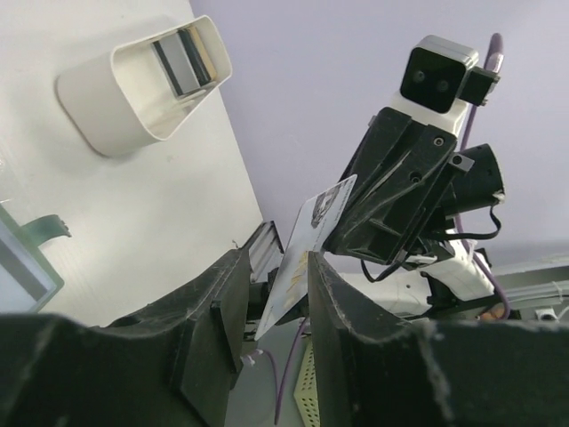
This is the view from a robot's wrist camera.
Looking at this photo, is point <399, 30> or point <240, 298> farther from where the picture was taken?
point <399, 30>
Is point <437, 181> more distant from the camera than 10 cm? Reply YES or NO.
YES
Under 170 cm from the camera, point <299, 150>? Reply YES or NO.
YES
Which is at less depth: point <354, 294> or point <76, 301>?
point <354, 294>
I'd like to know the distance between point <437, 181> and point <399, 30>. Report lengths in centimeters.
55.1
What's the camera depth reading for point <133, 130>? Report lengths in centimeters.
35.5
